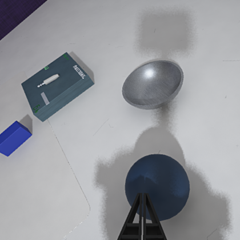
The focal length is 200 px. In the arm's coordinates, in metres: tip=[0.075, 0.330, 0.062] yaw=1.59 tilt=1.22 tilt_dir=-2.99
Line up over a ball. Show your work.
Ball: at (159, 184)
Where the gripper would land, going straight down: (149, 204)
Offset right in the picture ≈ 0.009 m
Offset up in the picture ≈ 0.012 m
Picture right, in the arm's axes = (cos(yaw), sin(yaw)) = (cos(1.59), sin(1.59)) = (-0.019, 1.000)
Picture up, in the arm's axes = (-sin(yaw), cos(yaw)) = (-1.000, -0.019)
Move = offset right × picture right + offset up × picture up = 0.009 × (-0.019, 1.000) + 0.012 × (-1.000, -0.019) = (-0.012, 0.009) m
New position = tip + move = (0.075, 0.330) + (-0.012, 0.009) = (0.063, 0.339) m
Length of the move = √((-0.012)² + 0.009²) = 0.015 m
Already lined up (within 0.02 m)? 0.015 < 0.02, so yes
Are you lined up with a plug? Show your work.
Plug: at (49, 80)
Where the gripper would land, going straight down: (149, 204)
Offset right in the picture ≈ -0.183 m
Offset up in the picture ≈ 0.221 m
Picture right, in the arm's axes = (cos(yaw), sin(yaw)) = (cos(1.59), sin(1.59)) = (-0.019, 1.000)
Picture up, in the arm's axes = (-sin(yaw), cos(yaw)) = (-1.000, -0.019)
Move = offset right × picture right + offset up × picture up = -0.183 × (-0.019, 1.000) + 0.221 × (-1.000, -0.019) = (-0.218, -0.187) m
New position = tip + move = (0.075, 0.330) + (-0.218, -0.187) = (-0.143, 0.143) m
Length of the move = √((-0.218)² + (-0.187)²) = 0.287 m
Lined up (within 0.02 m)? 0.287 ≥ 0.02, so no
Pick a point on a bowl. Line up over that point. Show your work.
Bowl: at (153, 84)
Where the gripper would land, going straight down: (149, 204)
Offset right in the picture ≈ -0.009 m
Offset up in the picture ≈ 0.176 m
Picture right, in the arm's axes = (cos(yaw), sin(yaw)) = (cos(1.59), sin(1.59)) = (-0.019, 1.000)
Picture up, in the arm's axes = (-sin(yaw), cos(yaw)) = (-1.000, -0.019)
Move = offset right × picture right + offset up × picture up = -0.009 × (-0.019, 1.000) + 0.176 × (-1.000, -0.019) = (-0.176, -0.012) m
New position = tip + move = (0.075, 0.330) + (-0.176, -0.012) = (-0.101, 0.318) m
Length of the move = √((-0.176)² + (-0.012)²) = 0.176 m
Already lined up (within 0.02 m)? 0.176 ≥ 0.02, so no
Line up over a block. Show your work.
Block: at (11, 139)
Where the gripper would land, going straight down: (149, 204)
Offset right in the picture ≈ -0.223 m
Offset up in the picture ≈ 0.117 m
Picture right, in the arm's axes = (cos(yaw), sin(yaw)) = (cos(1.59), sin(1.59)) = (-0.019, 1.000)
Picture up, in the arm's axes = (-sin(yaw), cos(yaw)) = (-1.000, -0.019)
Move = offset right × picture right + offset up × picture up = -0.223 × (-0.019, 1.000) + 0.117 × (-1.000, -0.019) = (-0.113, -0.225) m
New position = tip + move = (0.075, 0.330) + (-0.113, -0.225) = (-0.038, 0.105) m
Length of the move = √((-0.113)² + (-0.225)²) = 0.252 m
Already lined up (within 0.02 m)? 0.252 ≥ 0.02, so no
